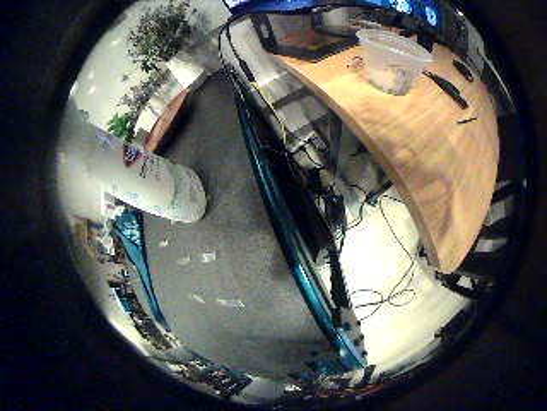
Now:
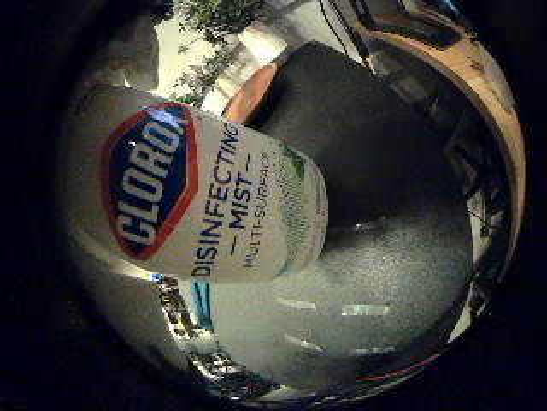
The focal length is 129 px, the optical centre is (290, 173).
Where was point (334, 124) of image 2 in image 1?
[201, 141]
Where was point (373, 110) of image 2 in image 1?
[220, 130]
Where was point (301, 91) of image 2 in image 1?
[196, 116]
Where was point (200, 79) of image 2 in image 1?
[137, 99]
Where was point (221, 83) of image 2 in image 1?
[152, 102]
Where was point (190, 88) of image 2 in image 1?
[129, 107]
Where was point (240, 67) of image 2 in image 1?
[167, 89]
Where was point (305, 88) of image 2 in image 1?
[199, 113]
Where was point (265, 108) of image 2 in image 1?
[177, 128]
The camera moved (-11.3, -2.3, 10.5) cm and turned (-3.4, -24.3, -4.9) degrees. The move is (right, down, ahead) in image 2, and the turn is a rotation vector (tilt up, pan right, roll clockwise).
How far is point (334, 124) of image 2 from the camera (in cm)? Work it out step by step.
Match in image 1: (201, 141)
Lens distortion: too large to triangulate
Depth by eye: about 14.4 cm
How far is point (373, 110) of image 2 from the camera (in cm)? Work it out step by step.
Match in image 1: (220, 130)
Lens distortion: too large to triangulate
Depth by eye: about 11.7 cm
